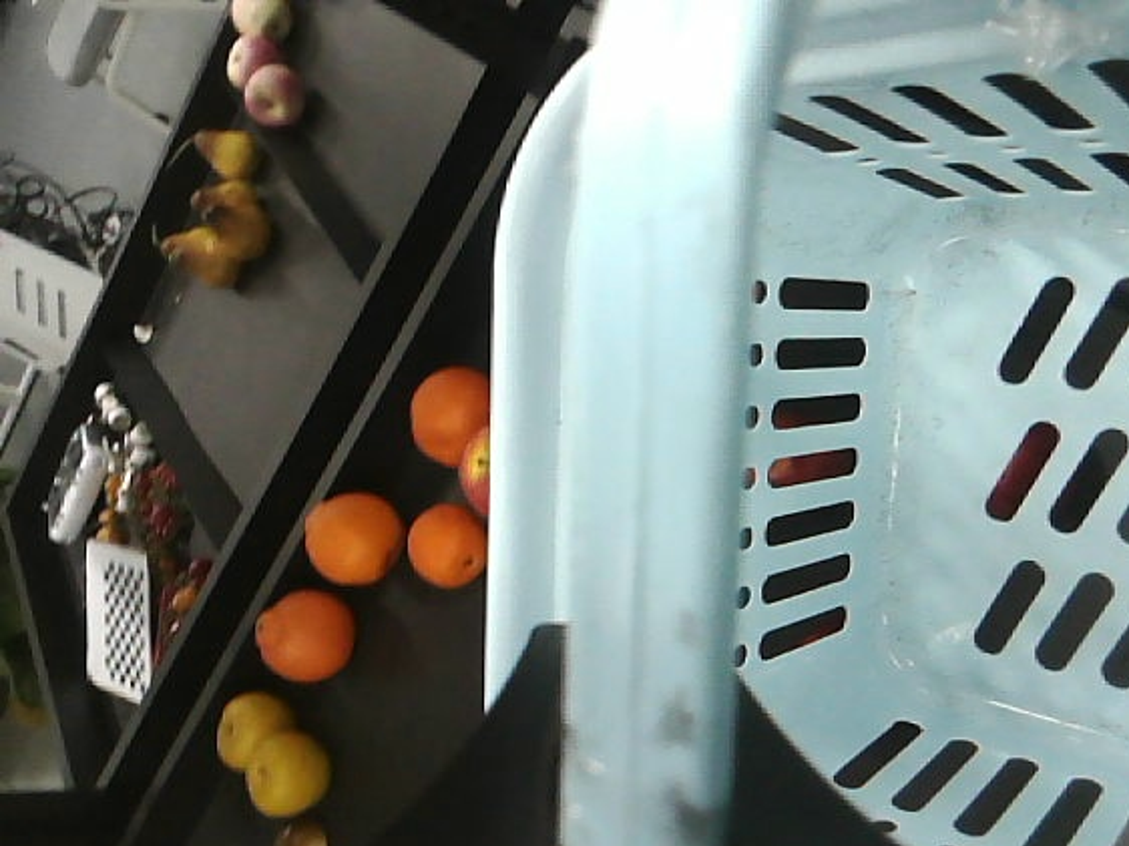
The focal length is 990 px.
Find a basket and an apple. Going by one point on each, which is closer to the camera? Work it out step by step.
Basket: pixel (989, 380), depth ≈ 29.1 cm
Apple: pixel (274, 89), depth ≈ 134.7 cm
Comparison: 29.1 < 134.7
Closer: basket
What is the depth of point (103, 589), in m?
1.41
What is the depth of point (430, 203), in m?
1.02
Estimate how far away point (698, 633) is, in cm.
8.4
